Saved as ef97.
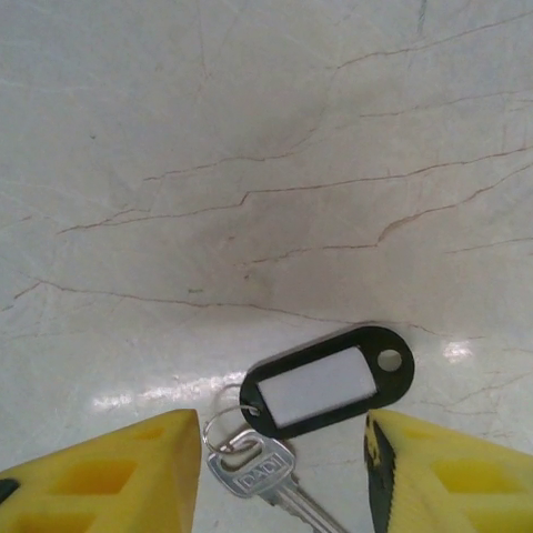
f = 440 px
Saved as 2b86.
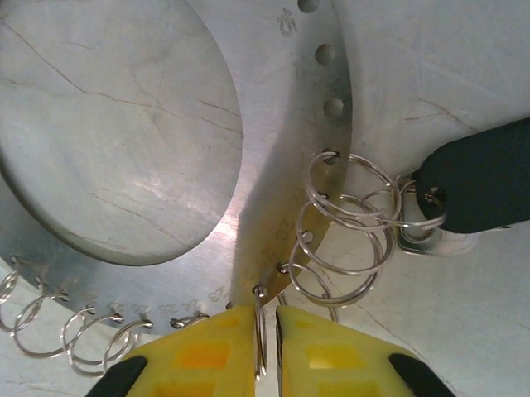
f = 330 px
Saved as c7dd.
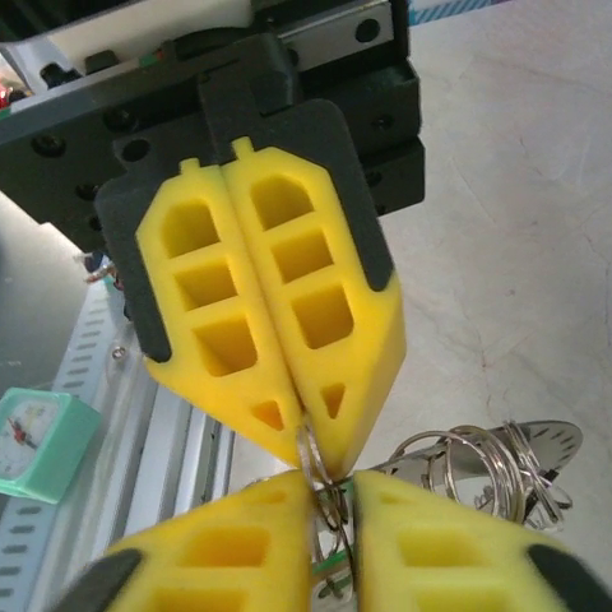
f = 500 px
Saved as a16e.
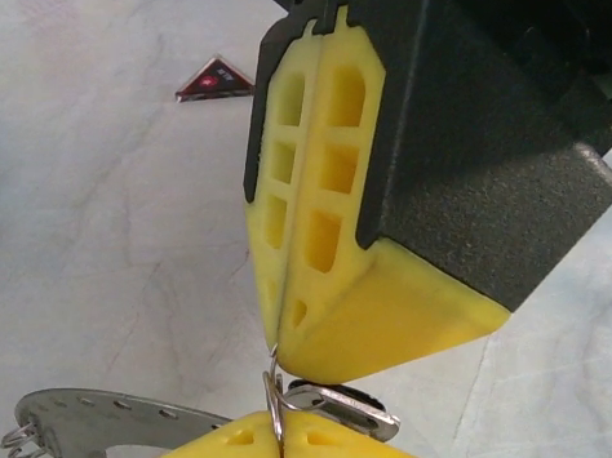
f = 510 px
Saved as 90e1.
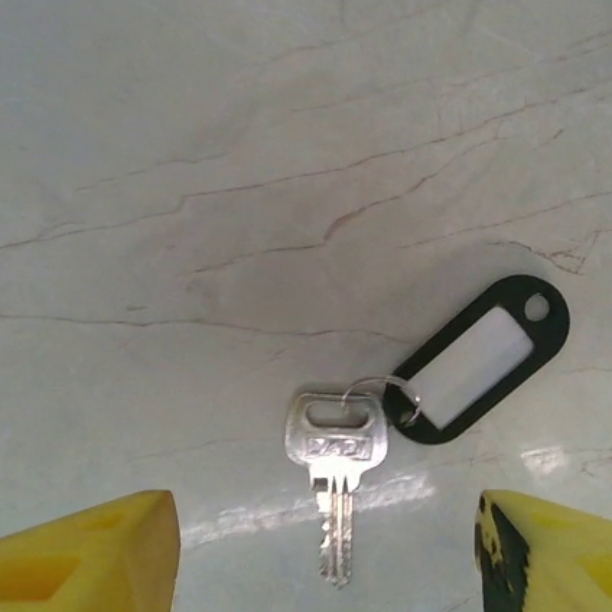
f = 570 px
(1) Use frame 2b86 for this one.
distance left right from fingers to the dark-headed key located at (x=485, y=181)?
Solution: 4.9 centimetres right
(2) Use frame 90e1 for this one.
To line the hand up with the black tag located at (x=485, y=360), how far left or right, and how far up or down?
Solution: 3.8 centimetres right; 0.2 centimetres up
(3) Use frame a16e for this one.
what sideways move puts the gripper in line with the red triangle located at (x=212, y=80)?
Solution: 5.6 centimetres left
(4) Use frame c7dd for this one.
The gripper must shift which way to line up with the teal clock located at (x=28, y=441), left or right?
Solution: Left
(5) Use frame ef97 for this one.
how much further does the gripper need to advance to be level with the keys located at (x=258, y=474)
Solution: 2.2 centimetres
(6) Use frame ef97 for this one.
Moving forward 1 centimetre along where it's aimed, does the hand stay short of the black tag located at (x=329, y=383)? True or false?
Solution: True
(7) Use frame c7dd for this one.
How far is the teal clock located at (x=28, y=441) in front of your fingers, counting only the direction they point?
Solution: 16.6 centimetres
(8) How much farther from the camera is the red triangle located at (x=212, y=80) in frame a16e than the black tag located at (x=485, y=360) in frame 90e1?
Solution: 29.2 centimetres
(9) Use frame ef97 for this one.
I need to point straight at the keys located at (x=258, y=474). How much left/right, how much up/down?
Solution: 0.7 centimetres left; 4.1 centimetres down
